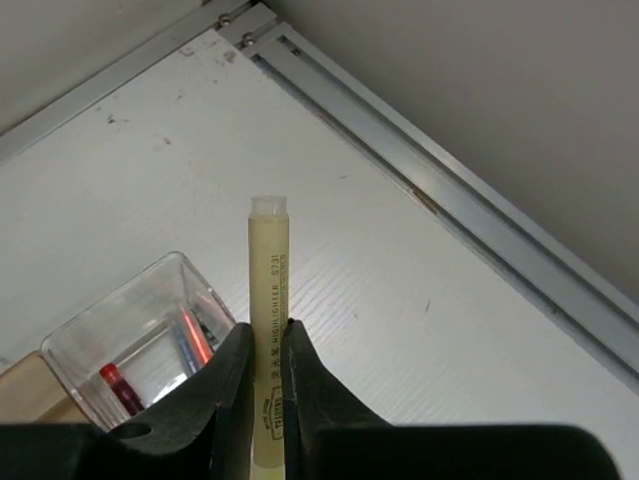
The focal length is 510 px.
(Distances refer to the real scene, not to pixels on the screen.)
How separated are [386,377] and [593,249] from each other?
17.5cm

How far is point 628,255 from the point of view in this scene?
0.341 m

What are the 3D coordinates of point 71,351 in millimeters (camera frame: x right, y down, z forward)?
(-124, 56, 244)

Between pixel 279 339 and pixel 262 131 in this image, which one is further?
pixel 262 131

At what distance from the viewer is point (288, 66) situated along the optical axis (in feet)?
1.325

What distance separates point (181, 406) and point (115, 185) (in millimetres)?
289

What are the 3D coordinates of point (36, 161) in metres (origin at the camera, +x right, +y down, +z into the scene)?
(-0.197, -0.055, 0.344)

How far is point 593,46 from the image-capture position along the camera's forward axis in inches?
10.77

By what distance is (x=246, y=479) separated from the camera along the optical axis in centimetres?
10.2

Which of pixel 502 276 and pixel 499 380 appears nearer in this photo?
pixel 499 380

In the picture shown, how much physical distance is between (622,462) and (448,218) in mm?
179

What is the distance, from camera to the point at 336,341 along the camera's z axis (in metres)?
0.308

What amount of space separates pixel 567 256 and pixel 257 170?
0.722 ft

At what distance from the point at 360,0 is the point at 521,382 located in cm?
28.0

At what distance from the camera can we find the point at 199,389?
9.2cm

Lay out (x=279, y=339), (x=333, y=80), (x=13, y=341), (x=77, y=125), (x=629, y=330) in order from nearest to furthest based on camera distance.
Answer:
1. (x=279, y=339)
2. (x=13, y=341)
3. (x=629, y=330)
4. (x=77, y=125)
5. (x=333, y=80)

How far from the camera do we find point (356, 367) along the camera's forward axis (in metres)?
0.302

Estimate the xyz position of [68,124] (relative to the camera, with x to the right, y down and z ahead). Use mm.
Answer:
(-181, -84, 360)

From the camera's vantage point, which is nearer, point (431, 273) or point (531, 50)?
point (531, 50)

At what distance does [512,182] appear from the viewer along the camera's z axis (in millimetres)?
375

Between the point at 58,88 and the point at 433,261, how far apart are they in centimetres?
30.3

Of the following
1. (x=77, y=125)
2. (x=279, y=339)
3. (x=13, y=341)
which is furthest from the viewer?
(x=77, y=125)

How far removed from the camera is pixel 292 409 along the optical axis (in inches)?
3.24
